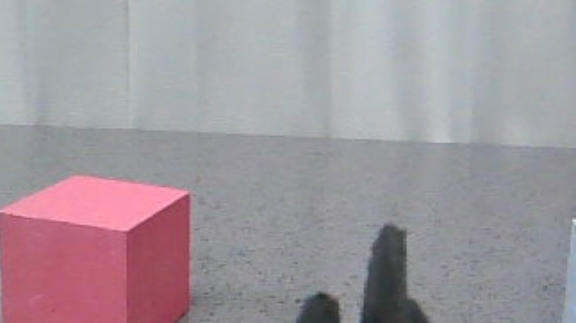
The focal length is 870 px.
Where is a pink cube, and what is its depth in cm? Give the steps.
Location: (93, 248)
Edge pixels: (2, 270), (188, 270)
Apparent size = 188 − 2 = 186 px
Actual size ≈ 8.0 cm
Depth = focal length × actual size / apparent size = 870 × 8.0 / 186 = 37.4 cm
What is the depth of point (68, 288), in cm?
36.6
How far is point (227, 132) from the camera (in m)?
0.796
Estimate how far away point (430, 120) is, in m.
0.795
